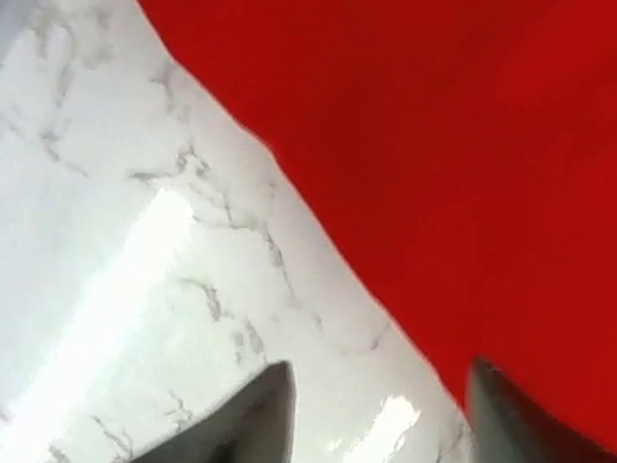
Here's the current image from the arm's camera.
The distance between the camera and the red shirt at pixel 560,124 comes out to 24.1 cm.
Pixel 560,379 appears at a camera distance of 25.1 cm.
Relative to the camera, pixel 74,42 sits at a depth of 23.1 cm.
Looking through the camera, pixel 418,421 is about 25.1 cm away.
The camera is separated from pixel 202,379 by 24.5 cm.
